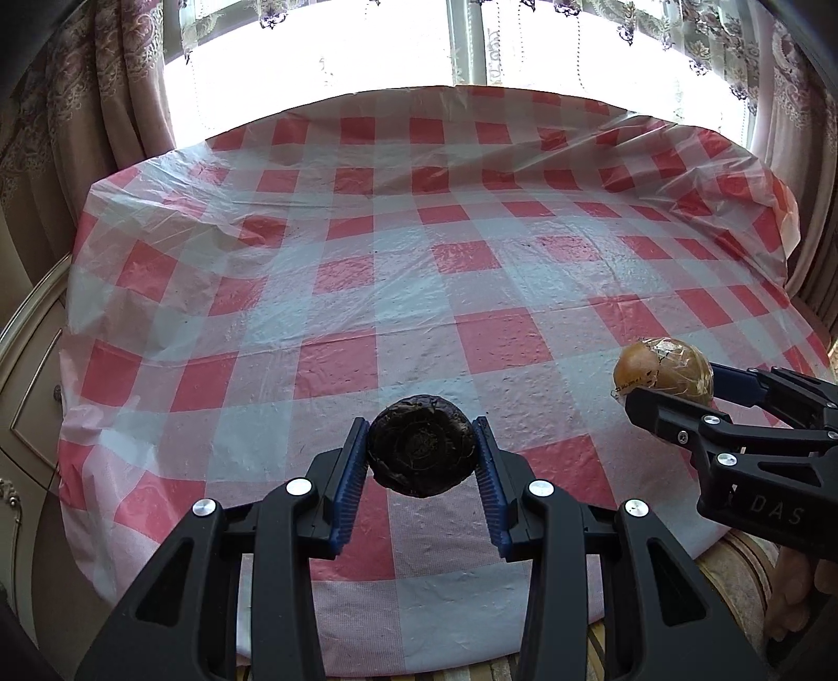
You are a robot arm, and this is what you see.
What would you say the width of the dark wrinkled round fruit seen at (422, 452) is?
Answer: 3.8 cm
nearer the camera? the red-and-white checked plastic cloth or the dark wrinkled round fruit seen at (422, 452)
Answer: The dark wrinkled round fruit
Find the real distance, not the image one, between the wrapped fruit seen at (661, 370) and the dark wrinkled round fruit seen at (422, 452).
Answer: 11.4 cm
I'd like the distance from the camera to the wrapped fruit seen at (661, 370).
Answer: 11.8 cm
